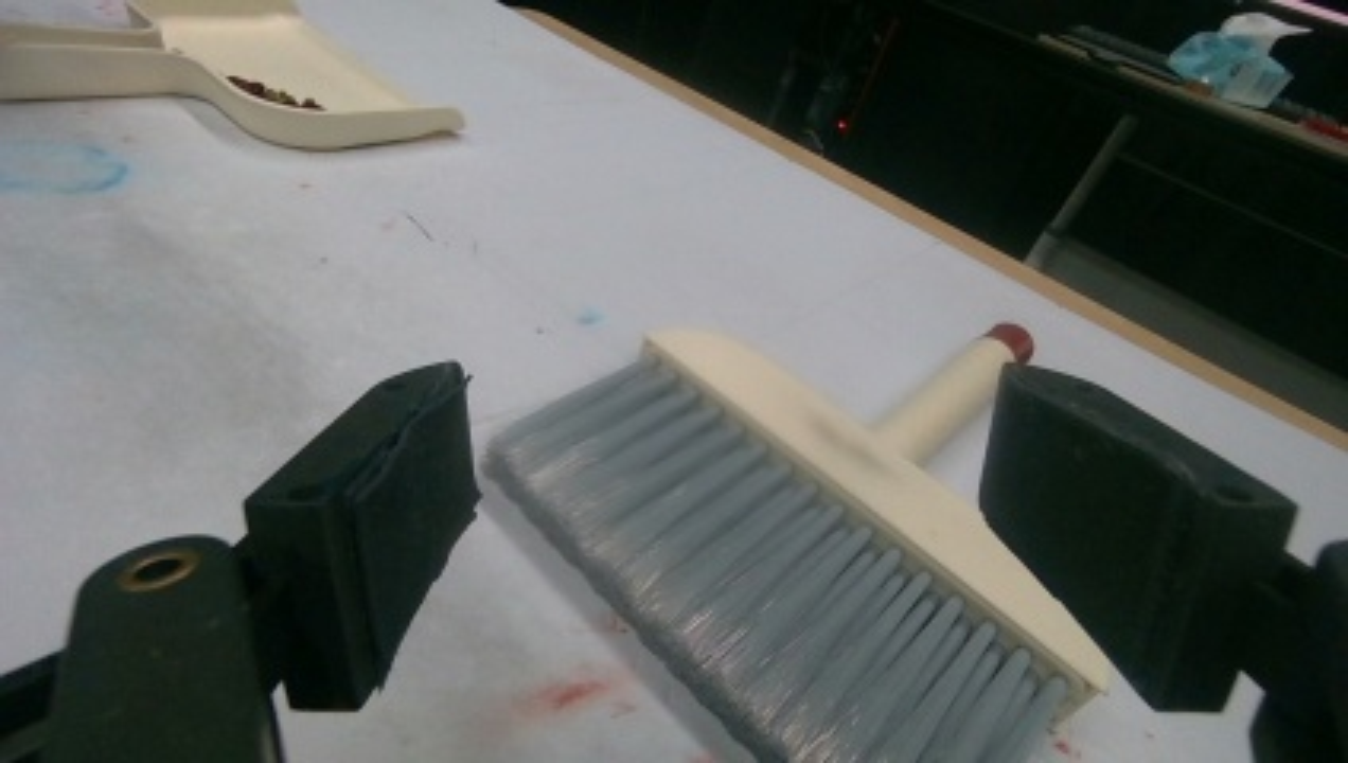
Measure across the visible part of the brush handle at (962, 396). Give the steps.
Real span ~ 2.1 cm
Edge pixels: (939, 370), (975, 411)
Span in pixels = sqrt((975 - 939)**2 + (411 - 370)**2) = 55 px
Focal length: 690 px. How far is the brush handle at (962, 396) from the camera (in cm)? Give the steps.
Depth = focal length * real span / span in pixels = 690 * 2.1 / 55 = 26.3 cm
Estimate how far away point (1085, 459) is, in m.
0.080
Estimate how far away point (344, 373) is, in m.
0.214
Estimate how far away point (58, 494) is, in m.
0.160
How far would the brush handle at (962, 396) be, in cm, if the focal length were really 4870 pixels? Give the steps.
Depth = focal length * real span / span in pixels = 4870 * 2.1 / 55 = 185.9 cm
